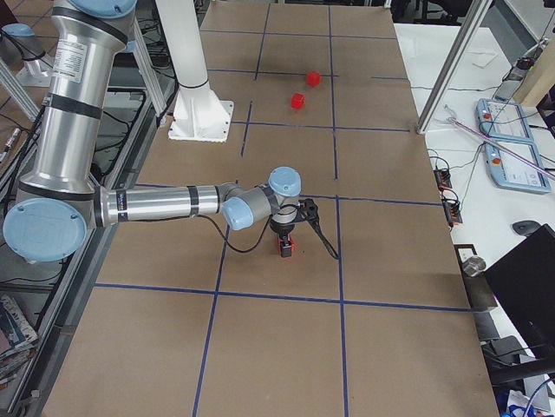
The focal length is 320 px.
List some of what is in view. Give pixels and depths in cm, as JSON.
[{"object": "red block", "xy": [297, 100], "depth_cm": 151.8}, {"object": "black monitor", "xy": [523, 282], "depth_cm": 85.9}, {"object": "black computer mouse", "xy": [525, 228], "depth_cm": 125.7}, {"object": "metal cup", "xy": [473, 266], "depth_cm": 108.5}, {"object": "white central pedestal column", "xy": [199, 115], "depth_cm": 137.6}, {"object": "stack of magazines", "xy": [18, 340], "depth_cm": 152.3}]
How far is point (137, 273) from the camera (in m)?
1.061
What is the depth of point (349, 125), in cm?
147.3
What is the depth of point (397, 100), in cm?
157.9
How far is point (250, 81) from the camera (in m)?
1.659
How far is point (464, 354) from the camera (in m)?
0.919
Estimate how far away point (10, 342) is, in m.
1.495
